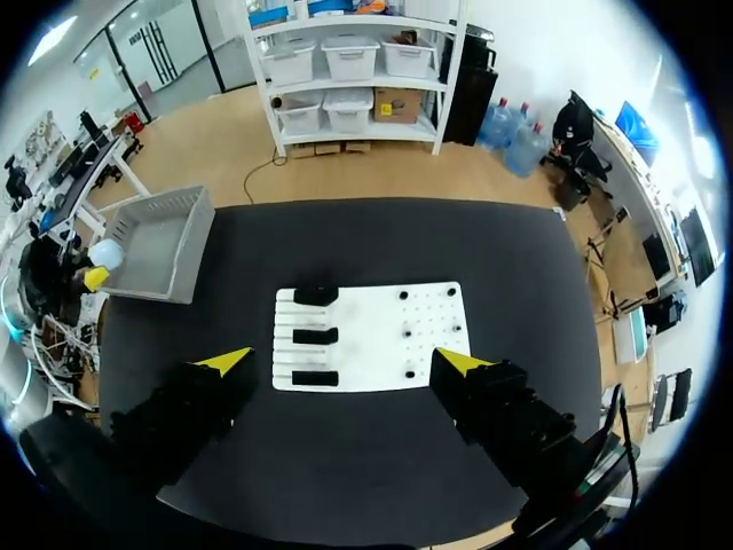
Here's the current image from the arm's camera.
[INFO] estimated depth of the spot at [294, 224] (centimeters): 44.2
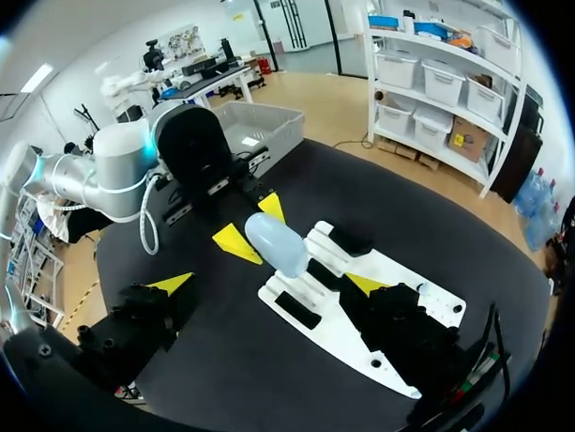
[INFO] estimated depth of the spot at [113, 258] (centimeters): 37.7
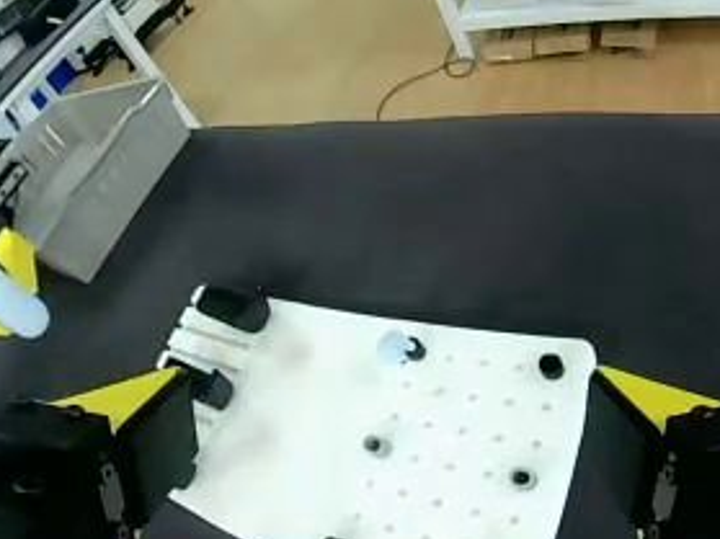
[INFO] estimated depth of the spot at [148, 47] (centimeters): 335.4
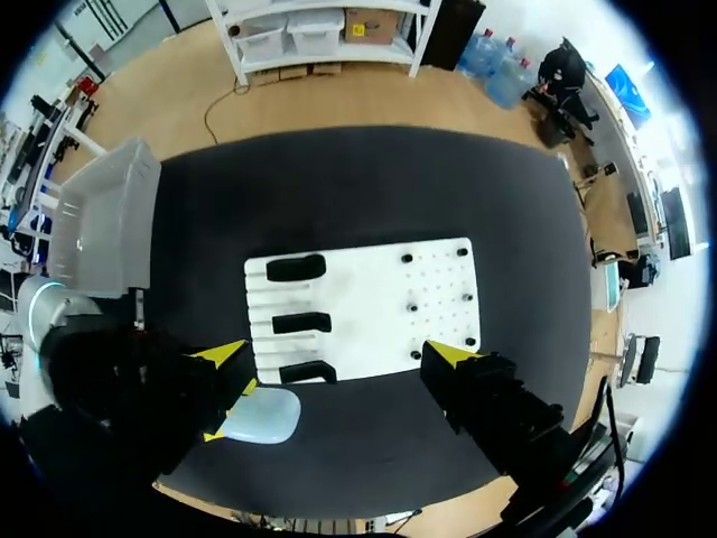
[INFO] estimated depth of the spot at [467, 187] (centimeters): 30.9
